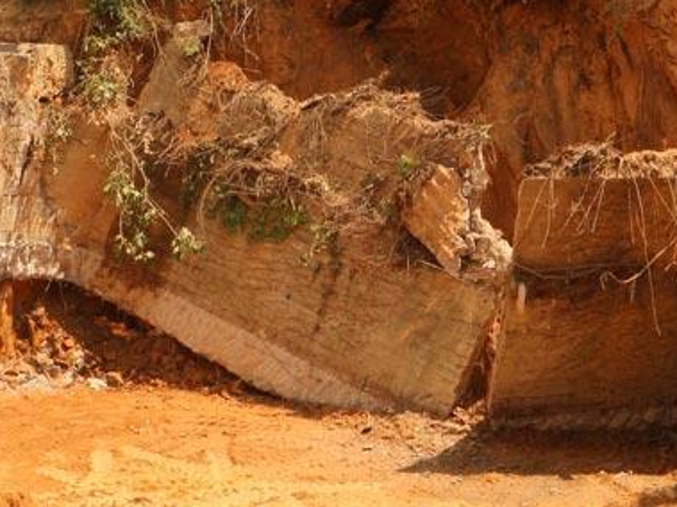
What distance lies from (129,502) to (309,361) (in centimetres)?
350

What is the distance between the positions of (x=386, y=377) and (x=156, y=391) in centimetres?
259

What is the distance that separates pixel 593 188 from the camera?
12.0m

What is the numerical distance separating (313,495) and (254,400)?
3109mm

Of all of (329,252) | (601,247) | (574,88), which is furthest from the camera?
(574,88)

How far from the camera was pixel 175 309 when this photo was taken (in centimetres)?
1588

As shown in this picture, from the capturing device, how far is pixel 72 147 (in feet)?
52.7

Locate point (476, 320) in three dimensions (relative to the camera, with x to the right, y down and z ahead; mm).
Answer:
(1304, 636, 13906)

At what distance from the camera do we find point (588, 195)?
39.7 feet

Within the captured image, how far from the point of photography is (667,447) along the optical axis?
512 inches

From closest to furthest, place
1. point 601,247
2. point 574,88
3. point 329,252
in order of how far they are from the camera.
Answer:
point 601,247 < point 329,252 < point 574,88

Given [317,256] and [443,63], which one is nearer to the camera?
[317,256]

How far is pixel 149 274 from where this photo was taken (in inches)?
633

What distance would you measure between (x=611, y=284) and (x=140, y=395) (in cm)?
532

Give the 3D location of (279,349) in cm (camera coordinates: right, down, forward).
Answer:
(-60, 98, 1517)

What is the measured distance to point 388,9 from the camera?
740 inches

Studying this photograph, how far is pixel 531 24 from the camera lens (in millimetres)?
18141

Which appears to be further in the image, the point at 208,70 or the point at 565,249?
the point at 208,70

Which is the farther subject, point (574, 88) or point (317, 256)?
point (574, 88)

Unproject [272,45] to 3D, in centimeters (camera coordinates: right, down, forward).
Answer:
(-81, -256, 1814)

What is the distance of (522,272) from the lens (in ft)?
41.4

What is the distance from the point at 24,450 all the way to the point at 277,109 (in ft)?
14.6

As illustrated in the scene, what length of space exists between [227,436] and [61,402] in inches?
81.3
